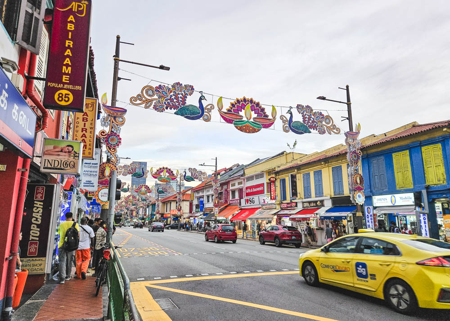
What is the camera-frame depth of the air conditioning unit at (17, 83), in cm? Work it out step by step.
Opposite edges: (20, 74), (20, 92)
Physical size parallel to the image plane ≈ 28.2 cm
Size in pixels = 92 − 74 = 18 px
Focal length ≈ 310 px
Distance = focal length × physical size ÷ size in pixels = 310 × 28.2 ÷ 18 = 485.7 cm
